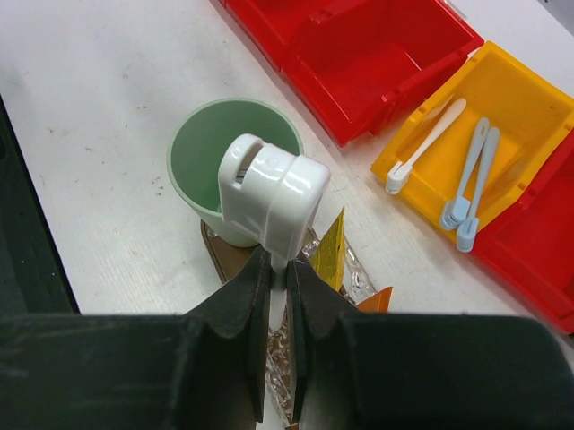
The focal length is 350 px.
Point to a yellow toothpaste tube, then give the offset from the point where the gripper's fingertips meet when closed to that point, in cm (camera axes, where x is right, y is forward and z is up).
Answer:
(332, 251), offset (3.0, 5.1, -0.2)

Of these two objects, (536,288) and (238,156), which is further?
(536,288)

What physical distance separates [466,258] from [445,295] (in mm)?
48

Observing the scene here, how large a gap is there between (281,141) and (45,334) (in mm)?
230

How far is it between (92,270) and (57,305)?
4.3cm

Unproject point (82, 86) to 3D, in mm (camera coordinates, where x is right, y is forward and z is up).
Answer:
(-244, 421, 154)

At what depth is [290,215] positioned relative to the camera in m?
0.07

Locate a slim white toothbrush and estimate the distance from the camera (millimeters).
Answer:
(274, 193), 69 millimeters

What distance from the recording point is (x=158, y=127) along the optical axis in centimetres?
40.6

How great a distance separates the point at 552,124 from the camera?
1.206ft

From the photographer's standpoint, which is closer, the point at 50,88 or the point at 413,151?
the point at 413,151

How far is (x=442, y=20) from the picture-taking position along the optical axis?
386 millimetres

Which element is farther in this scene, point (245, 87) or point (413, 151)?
point (245, 87)

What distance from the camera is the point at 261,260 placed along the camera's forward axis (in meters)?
0.13

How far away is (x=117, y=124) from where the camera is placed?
1.330ft

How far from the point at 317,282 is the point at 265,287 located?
0.01 meters

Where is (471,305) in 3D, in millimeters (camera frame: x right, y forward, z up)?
(188, 354, -93)

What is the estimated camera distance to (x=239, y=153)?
69 millimetres

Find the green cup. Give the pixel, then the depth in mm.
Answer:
(199,154), 258 mm

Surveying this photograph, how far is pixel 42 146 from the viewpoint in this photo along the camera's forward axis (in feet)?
1.29
